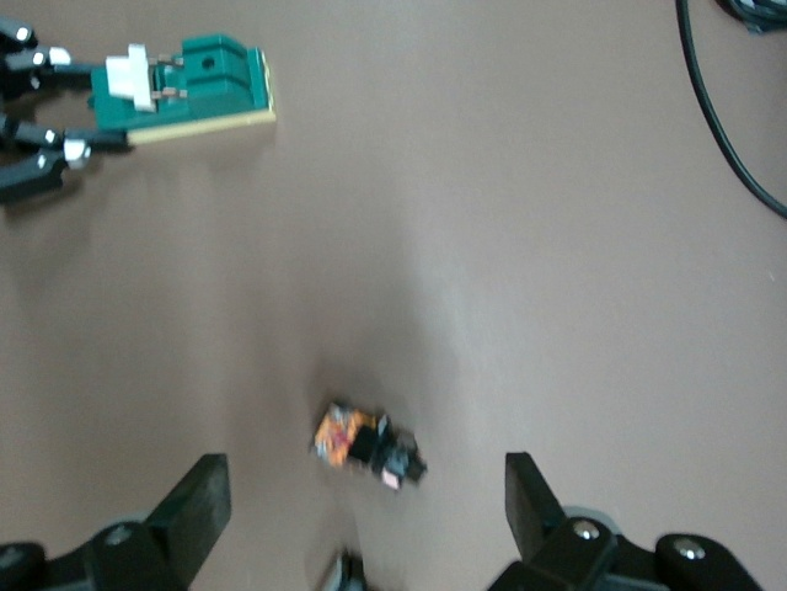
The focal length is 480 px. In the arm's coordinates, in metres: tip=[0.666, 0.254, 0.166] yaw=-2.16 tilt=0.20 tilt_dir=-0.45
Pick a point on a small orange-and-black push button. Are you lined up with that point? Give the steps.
Small orange-and-black push button: at (367, 447)
Going straight down, the gripper lands at: (386, 400)
Offset right in the picture ≈ -0.012 m
Offset up in the picture ≈ -0.026 m
Picture right, in the arm's axes = (cos(yaw), sin(yaw)) = (cos(-2.16), sin(-2.16)) = (-0.556, -0.831)
Picture up, in the arm's axes = (-sin(yaw), cos(yaw)) = (0.831, -0.556)
Move = offset right * picture right + offset up * picture up = -0.012 * (-0.556, -0.831) + (-0.026) * (0.831, -0.556) = (-0.015, 0.024) m
Goal = tip + move = (0.666, 0.254) + (-0.015, 0.024) = (0.651, 0.278) m
Length of the move = sqrt((-0.015)^2 + 0.024^2) = 0.028 m
Lined up (within 0.02 m)? 0.028 >= 0.02, so no
